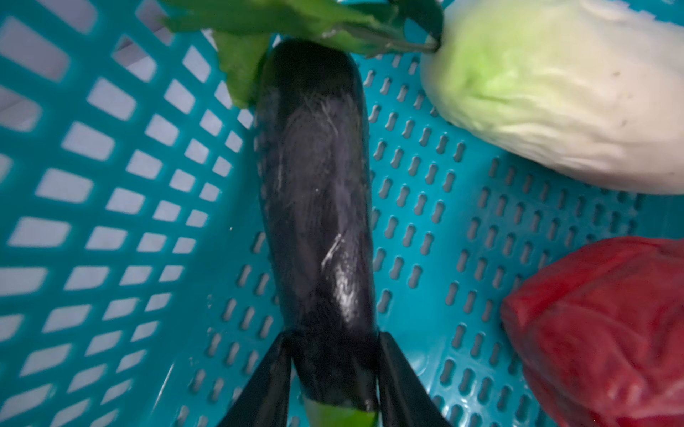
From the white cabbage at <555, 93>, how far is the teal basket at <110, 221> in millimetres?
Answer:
133 millimetres
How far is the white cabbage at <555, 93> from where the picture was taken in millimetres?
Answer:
73 millimetres
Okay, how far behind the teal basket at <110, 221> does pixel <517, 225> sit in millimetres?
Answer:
49 millimetres
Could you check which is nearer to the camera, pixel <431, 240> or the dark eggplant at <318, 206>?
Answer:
The dark eggplant at <318, 206>
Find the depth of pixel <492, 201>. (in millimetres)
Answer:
114 millimetres
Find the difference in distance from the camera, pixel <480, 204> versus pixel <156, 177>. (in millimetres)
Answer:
43 millimetres
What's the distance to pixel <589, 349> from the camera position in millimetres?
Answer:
68 millimetres
